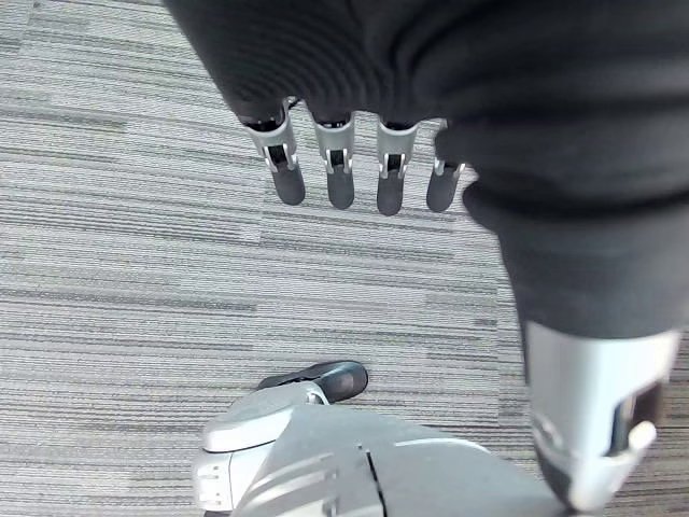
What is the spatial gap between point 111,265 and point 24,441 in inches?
11.09

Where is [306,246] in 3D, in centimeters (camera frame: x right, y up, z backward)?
(-7.9, 5.5, -58.2)

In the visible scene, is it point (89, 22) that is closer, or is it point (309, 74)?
point (309, 74)

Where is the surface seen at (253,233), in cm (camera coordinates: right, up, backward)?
(-16.6, 7.6, -57.1)

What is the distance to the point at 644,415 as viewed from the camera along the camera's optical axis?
62 millimetres

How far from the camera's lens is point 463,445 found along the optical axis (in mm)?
132

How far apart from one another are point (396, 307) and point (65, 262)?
53.2 centimetres

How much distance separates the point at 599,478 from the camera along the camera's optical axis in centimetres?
6.9

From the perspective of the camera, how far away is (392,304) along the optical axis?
0.590 m

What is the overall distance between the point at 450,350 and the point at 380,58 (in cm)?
58.2

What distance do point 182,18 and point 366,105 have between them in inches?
1.57

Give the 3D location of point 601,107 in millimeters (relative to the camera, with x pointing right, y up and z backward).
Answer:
(32, 22, -43)

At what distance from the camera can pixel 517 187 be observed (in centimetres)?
5.5

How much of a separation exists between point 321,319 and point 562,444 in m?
0.511

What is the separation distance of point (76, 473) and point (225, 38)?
66.6 cm

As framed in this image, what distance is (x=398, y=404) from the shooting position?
1.868ft

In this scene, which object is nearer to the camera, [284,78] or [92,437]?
[284,78]

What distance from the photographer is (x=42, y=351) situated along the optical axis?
0.508 meters

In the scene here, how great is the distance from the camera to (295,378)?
525mm

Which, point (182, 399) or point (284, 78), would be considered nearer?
point (284, 78)

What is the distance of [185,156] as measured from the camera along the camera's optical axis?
0.573 meters
